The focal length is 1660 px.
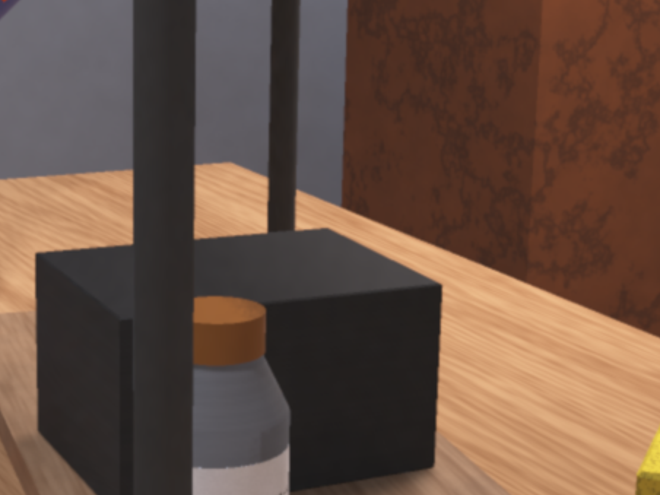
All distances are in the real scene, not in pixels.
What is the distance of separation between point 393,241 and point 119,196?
22.7cm

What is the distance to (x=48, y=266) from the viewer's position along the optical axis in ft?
2.186

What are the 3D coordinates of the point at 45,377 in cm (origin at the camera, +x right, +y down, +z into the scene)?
(-11.5, 5.3, 68.3)

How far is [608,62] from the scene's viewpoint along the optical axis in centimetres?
165.2

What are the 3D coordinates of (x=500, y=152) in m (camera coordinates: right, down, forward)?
(0.173, -0.097, 1.681)

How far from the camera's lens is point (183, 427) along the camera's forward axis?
1.413ft

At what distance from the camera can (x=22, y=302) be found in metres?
0.941

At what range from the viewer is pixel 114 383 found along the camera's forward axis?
605 millimetres

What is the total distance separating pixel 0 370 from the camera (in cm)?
78.0

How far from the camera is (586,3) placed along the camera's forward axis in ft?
5.321

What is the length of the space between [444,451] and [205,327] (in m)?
0.220

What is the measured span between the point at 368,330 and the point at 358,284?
0.019 m

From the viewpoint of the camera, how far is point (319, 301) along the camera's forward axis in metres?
0.629
